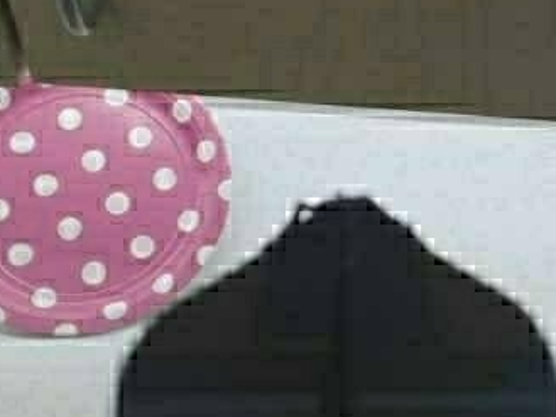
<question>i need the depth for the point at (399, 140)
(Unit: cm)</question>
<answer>78.5 cm</answer>
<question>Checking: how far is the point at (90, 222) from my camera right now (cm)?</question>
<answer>70.8 cm</answer>
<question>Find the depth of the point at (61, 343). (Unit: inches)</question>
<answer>26.7 in</answer>
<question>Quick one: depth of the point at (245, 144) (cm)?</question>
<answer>78.8 cm</answer>
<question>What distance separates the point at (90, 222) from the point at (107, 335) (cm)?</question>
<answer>7.6 cm</answer>
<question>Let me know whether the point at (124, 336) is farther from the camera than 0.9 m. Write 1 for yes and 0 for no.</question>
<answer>0</answer>
